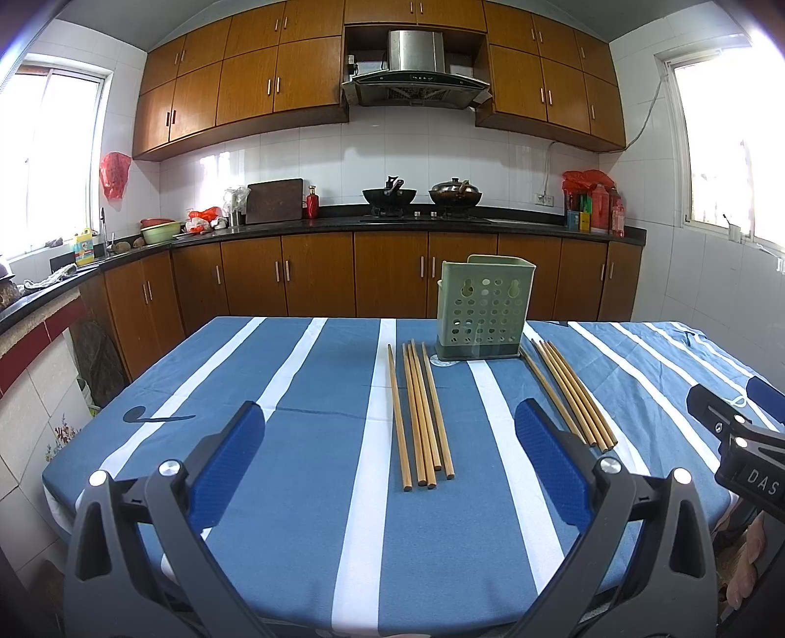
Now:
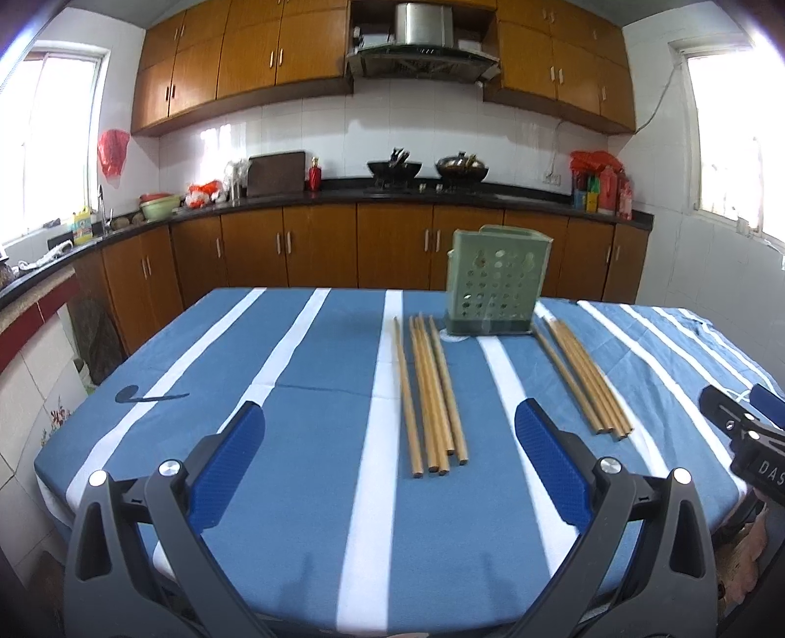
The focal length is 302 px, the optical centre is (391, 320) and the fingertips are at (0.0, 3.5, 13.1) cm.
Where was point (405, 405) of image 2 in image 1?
[396, 426]
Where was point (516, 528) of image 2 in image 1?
[511, 534]
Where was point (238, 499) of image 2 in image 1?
[238, 502]
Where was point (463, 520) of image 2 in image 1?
[451, 528]
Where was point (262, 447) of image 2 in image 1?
[261, 451]
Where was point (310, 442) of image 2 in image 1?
[309, 459]
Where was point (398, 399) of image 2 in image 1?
[390, 421]
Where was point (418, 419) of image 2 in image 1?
[409, 438]
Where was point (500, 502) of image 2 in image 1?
[490, 511]
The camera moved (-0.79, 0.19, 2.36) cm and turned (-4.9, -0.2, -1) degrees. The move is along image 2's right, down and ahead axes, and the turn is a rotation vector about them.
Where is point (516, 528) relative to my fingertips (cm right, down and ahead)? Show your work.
In image 1: (511, 534)
Lens distortion: too large to triangulate
Depth by eye: about 15.6 cm
Right of the camera: about 8.5 cm
Down from the camera: about 14.2 cm
From the fingertips = (right, down, depth) - fingertips = (8.5, 14.2, 15.6) - (0.0, 3.5, 13.1) = (8.5, 10.7, 2.5) cm
Would the fingertips close on that exact spot? no
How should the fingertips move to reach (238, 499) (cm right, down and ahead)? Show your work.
In image 1: (238, 502)
Lens distortion: too large to triangulate
Depth by eye: about 17.0 cm
Right of the camera: about -11.1 cm
Down from the camera: about 13.0 cm
From the fingertips = (right, down, depth) - fingertips = (-11.1, 13.0, 17.0) - (0.0, 3.5, 13.1) = (-11.1, 9.5, 3.9) cm
Would the fingertips close on that exact spot? no
